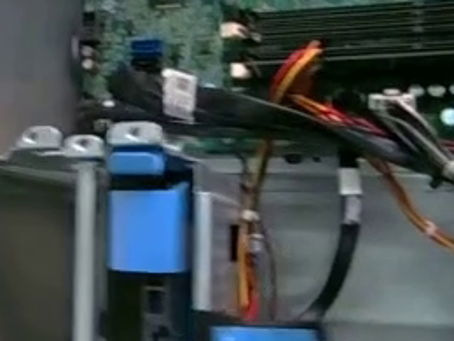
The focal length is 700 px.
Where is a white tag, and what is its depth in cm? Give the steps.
Pixel: (178, 86)
Edges: (179, 72), (179, 119)
Apparent span = 119 − 72 = 47 px
Actual span ≈ 2.1 cm
Distance from the camera = focal length × actual span / apparent span = 700 × 2.1 / 47 = 31.3 cm
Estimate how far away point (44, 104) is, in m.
0.342
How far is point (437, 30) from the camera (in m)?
0.321
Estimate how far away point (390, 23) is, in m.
0.327
